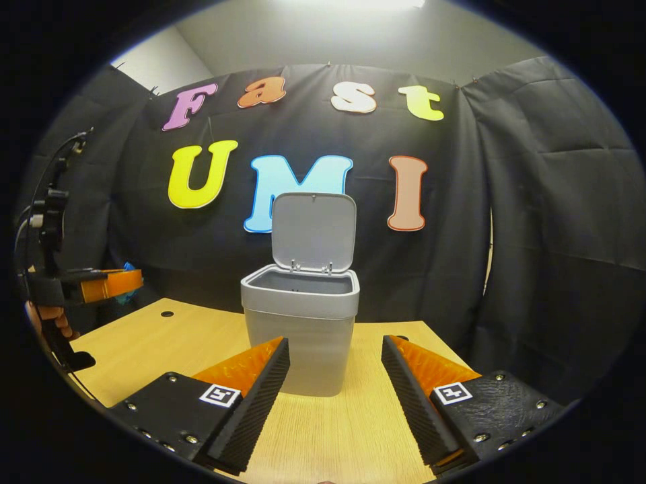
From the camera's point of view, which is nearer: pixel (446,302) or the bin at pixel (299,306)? The bin at pixel (299,306) is closer to the camera.
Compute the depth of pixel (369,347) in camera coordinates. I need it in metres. Maybe 0.561 m.
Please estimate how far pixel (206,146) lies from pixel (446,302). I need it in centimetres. About 122.4 cm apart.
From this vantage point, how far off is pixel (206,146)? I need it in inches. It's 27.3 in away.
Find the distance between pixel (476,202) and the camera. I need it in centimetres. Looks like 67.3 cm.
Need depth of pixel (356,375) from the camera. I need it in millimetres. Estimated at 415 mm.
